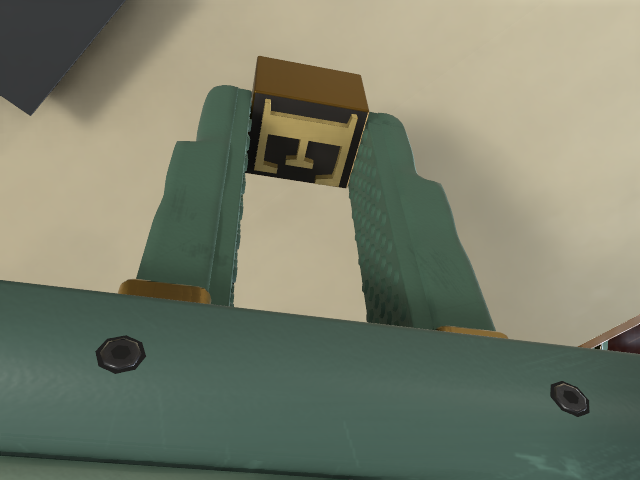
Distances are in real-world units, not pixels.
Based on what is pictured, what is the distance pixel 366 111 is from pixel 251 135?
28 millimetres

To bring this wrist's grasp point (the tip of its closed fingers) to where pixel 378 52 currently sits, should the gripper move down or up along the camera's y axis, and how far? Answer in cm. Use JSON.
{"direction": "up", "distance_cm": 4.3}

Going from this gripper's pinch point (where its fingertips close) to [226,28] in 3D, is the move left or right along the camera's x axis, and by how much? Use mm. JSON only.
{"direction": "left", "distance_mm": 29}

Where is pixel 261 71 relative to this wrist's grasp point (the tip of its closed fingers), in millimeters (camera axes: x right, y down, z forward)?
(-10, -14, -7)

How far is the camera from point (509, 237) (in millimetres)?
281

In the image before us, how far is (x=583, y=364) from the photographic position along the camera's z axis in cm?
7.2

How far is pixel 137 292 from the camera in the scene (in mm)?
78

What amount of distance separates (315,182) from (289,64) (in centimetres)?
3.1

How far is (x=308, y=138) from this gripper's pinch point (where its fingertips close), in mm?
10

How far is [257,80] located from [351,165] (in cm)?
3.1

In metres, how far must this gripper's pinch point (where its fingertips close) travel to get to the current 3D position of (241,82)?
0.085

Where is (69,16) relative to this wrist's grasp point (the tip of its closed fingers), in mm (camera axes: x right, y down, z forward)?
(-76, -45, 36)

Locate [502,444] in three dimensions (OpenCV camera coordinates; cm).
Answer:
(1.9, 2.1, 6.0)

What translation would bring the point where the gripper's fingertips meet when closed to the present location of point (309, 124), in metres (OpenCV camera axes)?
(0.002, 0.000, -0.012)

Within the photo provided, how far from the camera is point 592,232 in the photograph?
0.923ft

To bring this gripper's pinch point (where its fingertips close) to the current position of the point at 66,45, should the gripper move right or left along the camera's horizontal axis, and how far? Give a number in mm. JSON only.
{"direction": "left", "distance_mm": 80}

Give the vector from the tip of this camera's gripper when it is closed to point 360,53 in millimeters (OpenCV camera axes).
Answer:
(20, -43, 68)

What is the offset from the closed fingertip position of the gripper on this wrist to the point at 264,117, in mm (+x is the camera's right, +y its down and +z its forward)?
(-8, -1, -14)

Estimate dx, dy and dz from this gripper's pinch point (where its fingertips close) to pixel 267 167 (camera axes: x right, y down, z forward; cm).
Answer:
(-0.8, 0.9, -0.5)

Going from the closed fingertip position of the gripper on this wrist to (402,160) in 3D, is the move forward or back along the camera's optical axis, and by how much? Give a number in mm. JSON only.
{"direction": "back", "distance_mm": 21}
